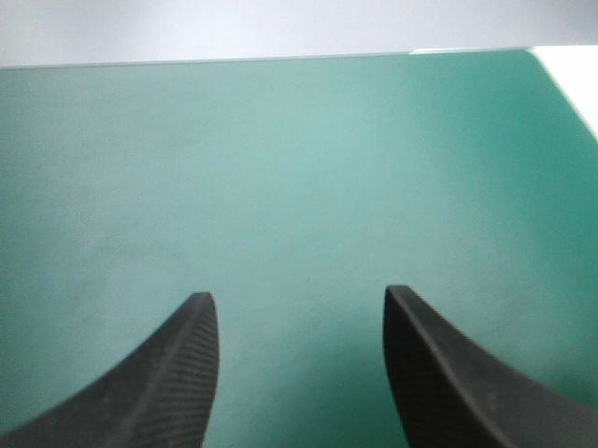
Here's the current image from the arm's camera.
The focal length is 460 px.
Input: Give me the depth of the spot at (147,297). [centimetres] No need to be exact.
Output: 43 centimetres
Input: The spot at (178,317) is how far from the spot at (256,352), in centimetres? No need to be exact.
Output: 35 centimetres
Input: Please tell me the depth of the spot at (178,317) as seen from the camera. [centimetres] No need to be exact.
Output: 10 centimetres
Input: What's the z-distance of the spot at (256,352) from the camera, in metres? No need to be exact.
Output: 0.44 metres
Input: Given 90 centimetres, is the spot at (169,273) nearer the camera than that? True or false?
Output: True
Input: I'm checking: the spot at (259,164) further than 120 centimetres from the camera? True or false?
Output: False
